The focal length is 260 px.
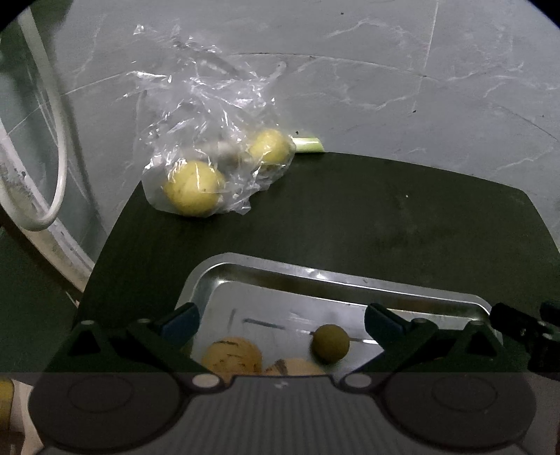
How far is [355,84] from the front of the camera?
0.25 m

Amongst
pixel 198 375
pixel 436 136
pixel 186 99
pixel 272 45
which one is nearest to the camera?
pixel 198 375

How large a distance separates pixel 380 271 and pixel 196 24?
330 millimetres

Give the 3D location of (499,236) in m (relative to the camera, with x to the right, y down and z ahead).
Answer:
(0.304, -0.003, 0.271)

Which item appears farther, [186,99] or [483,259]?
[483,259]

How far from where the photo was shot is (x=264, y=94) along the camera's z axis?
0.27 m

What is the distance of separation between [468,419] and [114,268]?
28.8cm

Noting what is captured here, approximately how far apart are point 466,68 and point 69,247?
74.6cm

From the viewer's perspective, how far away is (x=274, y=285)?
0.22m

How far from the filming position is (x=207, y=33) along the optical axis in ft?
0.69

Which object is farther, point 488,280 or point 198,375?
point 488,280

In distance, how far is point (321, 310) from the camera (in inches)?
8.31

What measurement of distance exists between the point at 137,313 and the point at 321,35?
12.93 inches

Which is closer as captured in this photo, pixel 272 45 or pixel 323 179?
pixel 272 45

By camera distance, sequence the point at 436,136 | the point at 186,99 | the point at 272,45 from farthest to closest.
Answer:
1. the point at 436,136
2. the point at 272,45
3. the point at 186,99

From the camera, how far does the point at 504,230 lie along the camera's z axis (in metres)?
0.28

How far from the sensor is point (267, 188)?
0.29 m

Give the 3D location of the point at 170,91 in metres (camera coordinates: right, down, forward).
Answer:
(-0.104, -0.136, 0.195)

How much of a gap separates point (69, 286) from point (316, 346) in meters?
0.65

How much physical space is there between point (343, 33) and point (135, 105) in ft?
0.93

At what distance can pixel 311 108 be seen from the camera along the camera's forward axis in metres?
0.28

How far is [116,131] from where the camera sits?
1.043 ft

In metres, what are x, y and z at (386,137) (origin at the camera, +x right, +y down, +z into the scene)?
(0.131, -0.128, 0.293)
